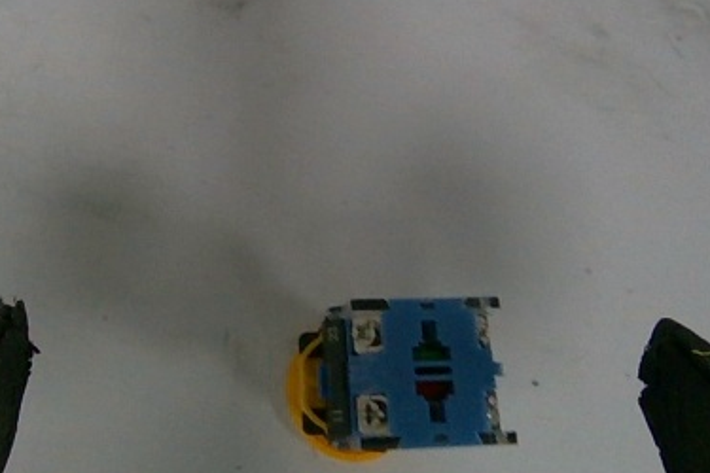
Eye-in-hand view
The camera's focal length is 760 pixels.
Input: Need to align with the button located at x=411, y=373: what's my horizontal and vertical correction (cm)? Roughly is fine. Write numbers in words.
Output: right: two centimetres / down: four centimetres
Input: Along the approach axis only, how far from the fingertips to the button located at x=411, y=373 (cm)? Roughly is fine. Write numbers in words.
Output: three centimetres
